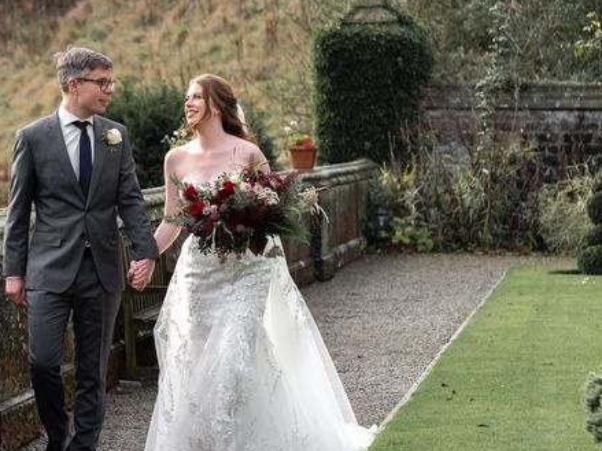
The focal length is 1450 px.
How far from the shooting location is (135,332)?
31.5 ft

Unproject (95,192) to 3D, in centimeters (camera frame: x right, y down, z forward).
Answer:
(-89, -14, 627)

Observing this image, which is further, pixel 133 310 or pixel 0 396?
pixel 133 310

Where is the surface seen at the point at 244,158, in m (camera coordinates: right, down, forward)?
(-0.27, -0.33, 7.03)

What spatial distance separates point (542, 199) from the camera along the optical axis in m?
19.0

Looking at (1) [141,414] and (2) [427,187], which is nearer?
(1) [141,414]

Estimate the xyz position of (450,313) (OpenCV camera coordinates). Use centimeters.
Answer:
(134, 79, 1315)

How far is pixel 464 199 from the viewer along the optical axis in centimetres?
1907

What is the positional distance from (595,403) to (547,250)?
1406 centimetres

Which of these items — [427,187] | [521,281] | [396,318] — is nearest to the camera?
[396,318]

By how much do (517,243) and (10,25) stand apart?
91.1 feet

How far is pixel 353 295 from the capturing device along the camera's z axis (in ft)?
48.2

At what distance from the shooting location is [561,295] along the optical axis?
1429cm

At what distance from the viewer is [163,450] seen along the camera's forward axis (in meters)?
6.63

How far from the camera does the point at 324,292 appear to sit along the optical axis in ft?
49.0

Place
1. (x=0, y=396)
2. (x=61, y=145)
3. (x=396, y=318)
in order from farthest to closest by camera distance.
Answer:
(x=396, y=318) → (x=0, y=396) → (x=61, y=145)

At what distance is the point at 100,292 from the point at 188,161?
108 centimetres

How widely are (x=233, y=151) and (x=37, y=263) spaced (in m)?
1.26

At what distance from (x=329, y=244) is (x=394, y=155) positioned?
3622mm

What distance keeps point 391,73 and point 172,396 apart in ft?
44.5

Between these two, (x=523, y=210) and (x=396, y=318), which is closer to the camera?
(x=396, y=318)

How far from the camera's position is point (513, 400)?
8.72 metres

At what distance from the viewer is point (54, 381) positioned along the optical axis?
246 inches
